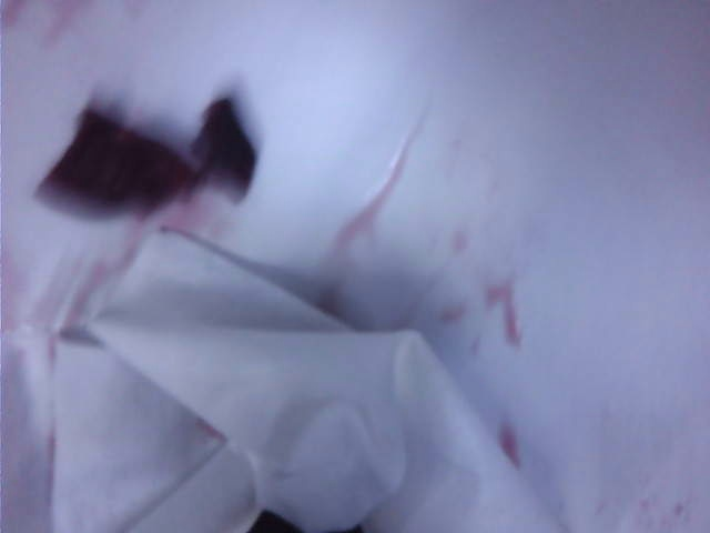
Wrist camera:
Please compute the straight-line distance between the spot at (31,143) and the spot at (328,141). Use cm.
5.6 cm
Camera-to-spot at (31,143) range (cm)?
9.5 cm
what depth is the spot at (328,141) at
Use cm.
9.9 cm
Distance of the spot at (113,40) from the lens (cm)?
9.3 cm
